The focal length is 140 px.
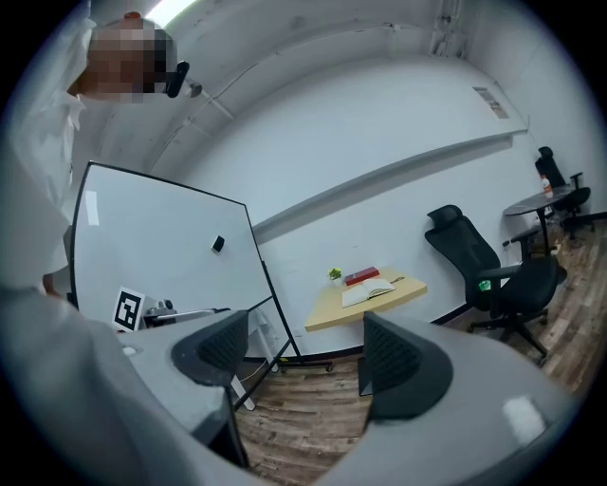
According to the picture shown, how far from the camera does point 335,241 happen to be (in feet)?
3.951

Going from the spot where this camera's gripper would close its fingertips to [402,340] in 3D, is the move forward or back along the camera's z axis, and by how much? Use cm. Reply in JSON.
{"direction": "back", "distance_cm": 5.9}

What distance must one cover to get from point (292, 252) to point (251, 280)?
45.5cm

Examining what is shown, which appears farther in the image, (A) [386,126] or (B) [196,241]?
(A) [386,126]

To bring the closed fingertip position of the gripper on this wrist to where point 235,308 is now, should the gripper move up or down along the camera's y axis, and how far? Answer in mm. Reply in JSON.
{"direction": "down", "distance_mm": 356}

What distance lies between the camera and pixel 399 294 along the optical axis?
1.770ft

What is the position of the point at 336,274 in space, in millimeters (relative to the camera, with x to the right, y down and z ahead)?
(254, 250, 1086)

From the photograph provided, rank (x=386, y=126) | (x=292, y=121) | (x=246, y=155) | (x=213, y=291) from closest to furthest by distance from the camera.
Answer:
(x=213, y=291), (x=386, y=126), (x=292, y=121), (x=246, y=155)

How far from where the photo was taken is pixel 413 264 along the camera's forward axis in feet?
3.268

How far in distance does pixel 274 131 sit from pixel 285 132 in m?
0.138

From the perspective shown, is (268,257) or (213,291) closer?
(213,291)

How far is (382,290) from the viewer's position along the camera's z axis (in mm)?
628

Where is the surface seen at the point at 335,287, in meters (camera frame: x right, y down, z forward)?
(0.257, 0.360, 1.120)

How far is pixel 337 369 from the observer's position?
0.988 meters

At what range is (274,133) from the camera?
4.146 feet

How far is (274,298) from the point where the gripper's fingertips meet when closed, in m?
1.192

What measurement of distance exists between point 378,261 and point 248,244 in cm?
108.9

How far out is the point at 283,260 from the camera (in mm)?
1353

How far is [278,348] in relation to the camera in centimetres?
132.5

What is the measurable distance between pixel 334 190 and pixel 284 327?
1385 millimetres

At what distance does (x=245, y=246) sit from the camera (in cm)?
111.1

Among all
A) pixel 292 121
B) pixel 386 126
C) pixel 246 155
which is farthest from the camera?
pixel 246 155

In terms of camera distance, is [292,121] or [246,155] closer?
[292,121]

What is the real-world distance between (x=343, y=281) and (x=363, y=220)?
1.744 ft

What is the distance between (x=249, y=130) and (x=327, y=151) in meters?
1.044

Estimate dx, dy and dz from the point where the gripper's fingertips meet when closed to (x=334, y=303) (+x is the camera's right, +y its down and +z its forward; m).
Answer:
(0.185, 0.299, 0.681)

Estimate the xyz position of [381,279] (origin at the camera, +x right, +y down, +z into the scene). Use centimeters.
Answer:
(47.3, 22.3, 79.2)
